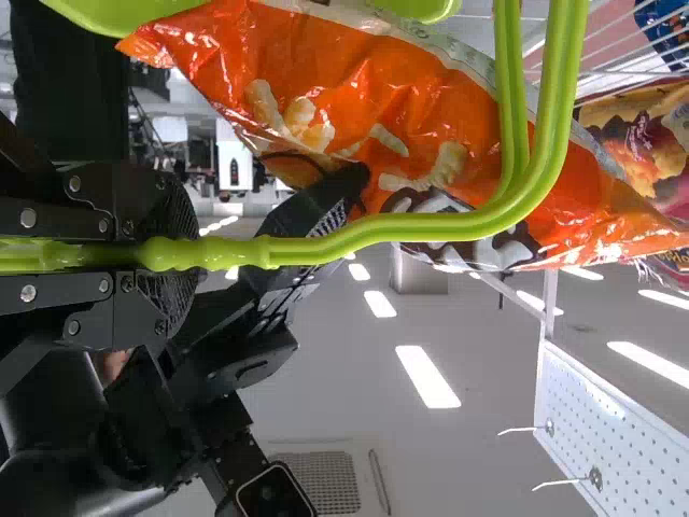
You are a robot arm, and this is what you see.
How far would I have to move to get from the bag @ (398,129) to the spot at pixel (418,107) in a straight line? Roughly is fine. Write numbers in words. one centimetre
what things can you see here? snack bags, green handle, black gripper, white pegboard, wire rack, ceiling lights
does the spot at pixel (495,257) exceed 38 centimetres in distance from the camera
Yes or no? no
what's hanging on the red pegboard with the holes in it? the pegboard is white, not red, and it just has metal hooks on it
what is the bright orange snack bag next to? the orange snack bag is next to the green handle.
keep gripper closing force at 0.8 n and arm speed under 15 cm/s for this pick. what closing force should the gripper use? 0.8 n
